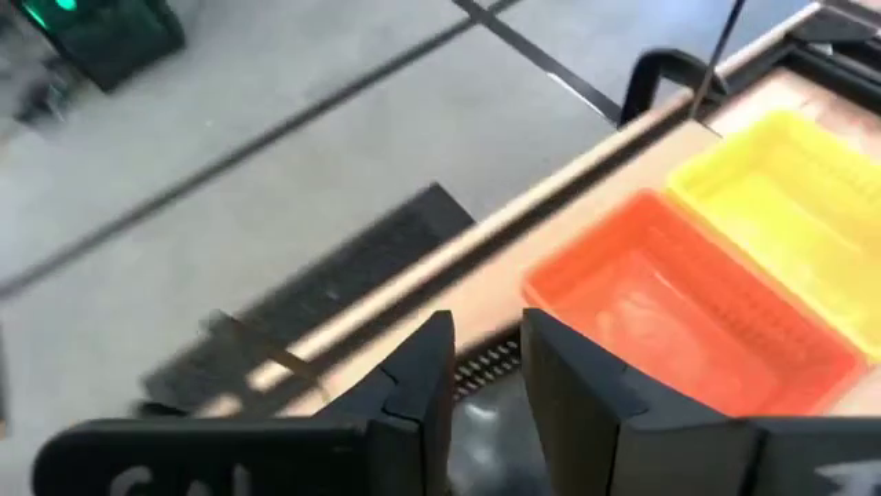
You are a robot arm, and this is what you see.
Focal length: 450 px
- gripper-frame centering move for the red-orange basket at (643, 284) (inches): 5.2 right, then 3.0 down
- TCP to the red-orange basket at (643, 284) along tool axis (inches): 7.8
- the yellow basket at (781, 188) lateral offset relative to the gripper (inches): 9.6 right
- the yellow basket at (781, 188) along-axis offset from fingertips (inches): 9.3
